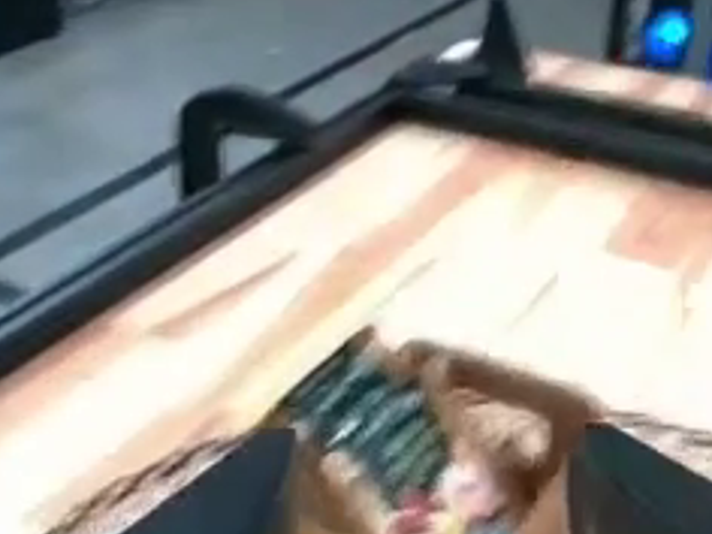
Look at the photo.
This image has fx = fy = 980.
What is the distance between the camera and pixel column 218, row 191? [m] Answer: 0.567 m
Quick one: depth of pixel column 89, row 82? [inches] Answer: 125.9 in
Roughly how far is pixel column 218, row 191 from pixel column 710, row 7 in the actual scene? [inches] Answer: 60.7 in
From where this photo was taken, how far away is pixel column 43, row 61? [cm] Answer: 335.9 cm
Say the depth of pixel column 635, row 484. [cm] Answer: 8.7 cm
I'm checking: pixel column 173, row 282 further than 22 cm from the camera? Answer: Yes
